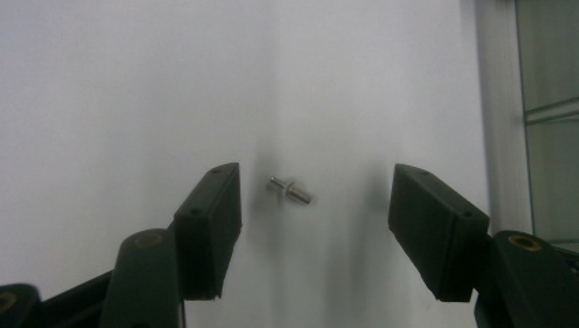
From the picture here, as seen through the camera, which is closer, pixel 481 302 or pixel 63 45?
pixel 481 302

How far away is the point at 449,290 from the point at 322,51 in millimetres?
91

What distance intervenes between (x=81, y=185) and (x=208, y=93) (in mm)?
62

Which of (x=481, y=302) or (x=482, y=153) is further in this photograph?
(x=482, y=153)

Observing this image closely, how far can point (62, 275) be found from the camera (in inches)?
4.59

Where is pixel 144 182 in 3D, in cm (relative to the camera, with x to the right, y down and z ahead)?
(-5.7, 0.7, 11.6)

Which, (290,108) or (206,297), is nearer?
(206,297)

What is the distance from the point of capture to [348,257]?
0.377ft

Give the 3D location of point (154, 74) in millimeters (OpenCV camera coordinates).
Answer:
(-53, -35, 117)

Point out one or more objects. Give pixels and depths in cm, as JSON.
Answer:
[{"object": "small metal pin", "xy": [291, 189], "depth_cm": 11.4}]

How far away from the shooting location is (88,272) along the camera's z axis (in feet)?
0.38

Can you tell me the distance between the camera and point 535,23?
0.372ft

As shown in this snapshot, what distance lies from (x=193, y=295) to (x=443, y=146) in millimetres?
101

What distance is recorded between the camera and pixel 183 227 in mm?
65

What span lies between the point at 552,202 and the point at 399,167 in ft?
0.23

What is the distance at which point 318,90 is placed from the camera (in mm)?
116

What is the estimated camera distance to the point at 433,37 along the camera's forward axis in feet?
0.38

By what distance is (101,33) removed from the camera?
11.8 cm
